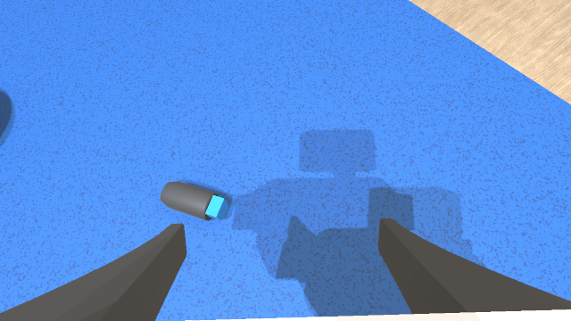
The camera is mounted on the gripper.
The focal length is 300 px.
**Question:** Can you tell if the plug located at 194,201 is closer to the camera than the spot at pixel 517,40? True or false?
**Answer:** true

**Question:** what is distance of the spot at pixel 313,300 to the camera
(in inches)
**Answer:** 7.0 inches from the camera.

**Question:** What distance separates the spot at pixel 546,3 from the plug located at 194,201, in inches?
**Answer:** Best guess: 67.9 inches.

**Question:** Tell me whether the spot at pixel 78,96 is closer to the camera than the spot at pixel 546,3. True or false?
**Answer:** true

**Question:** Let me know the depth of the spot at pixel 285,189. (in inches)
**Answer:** Somewhere near 8.2 inches.

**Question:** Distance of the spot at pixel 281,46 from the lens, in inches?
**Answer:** That's 10.4 inches.

